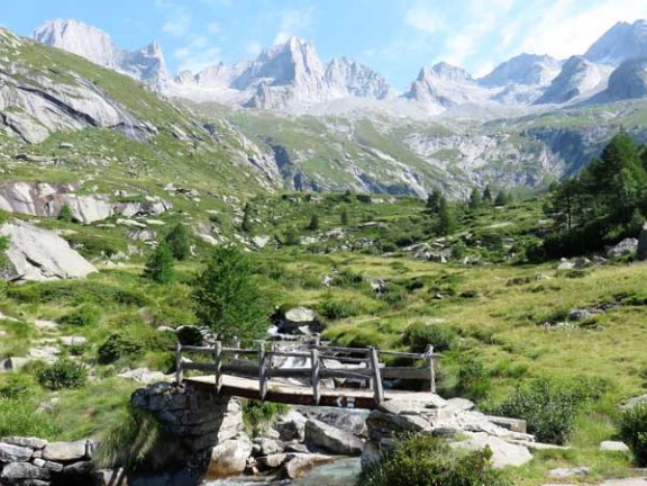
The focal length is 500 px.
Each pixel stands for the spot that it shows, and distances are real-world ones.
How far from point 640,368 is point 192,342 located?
85.4 ft

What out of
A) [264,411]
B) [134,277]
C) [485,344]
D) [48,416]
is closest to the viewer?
[48,416]

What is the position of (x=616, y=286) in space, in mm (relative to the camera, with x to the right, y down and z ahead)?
(23784, 3523, 40817)

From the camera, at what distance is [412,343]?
120 ft

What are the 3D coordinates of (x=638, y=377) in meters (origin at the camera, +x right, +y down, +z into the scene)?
(14.68, 6.26, 23.38)

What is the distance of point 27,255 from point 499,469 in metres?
45.3

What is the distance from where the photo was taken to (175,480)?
20318 millimetres

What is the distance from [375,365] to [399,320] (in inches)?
1122

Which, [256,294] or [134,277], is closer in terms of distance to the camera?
[256,294]

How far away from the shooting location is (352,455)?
2331 centimetres

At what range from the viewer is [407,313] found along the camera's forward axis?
50.3 m

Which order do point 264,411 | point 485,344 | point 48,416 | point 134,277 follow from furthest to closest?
point 134,277, point 485,344, point 264,411, point 48,416

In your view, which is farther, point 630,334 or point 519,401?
point 630,334

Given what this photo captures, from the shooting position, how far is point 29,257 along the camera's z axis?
45.3m

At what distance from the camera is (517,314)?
40952 millimetres

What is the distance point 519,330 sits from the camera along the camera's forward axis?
36559 mm

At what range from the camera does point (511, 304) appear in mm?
44787

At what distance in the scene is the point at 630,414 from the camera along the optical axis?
15.2 metres

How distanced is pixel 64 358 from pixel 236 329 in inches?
414

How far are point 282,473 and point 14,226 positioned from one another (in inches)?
1490

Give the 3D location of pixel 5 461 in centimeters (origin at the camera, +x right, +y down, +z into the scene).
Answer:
(-1101, 756, 1755)

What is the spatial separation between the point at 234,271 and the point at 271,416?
36.3 feet

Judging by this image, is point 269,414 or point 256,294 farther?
point 256,294
